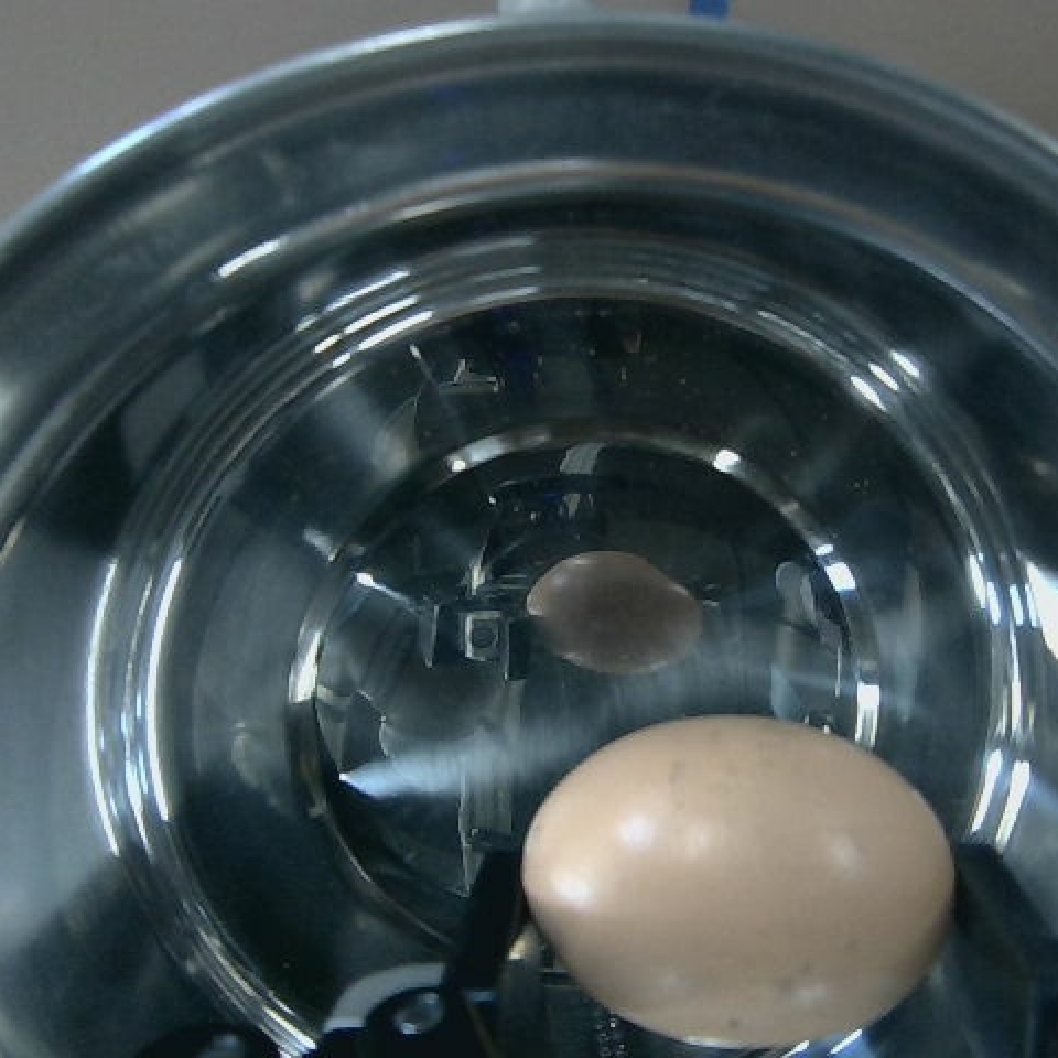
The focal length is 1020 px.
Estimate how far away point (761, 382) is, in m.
0.218
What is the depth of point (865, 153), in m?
0.151
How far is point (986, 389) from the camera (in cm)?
19.0
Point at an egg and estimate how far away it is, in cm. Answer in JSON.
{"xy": [741, 876], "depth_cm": 13.0}
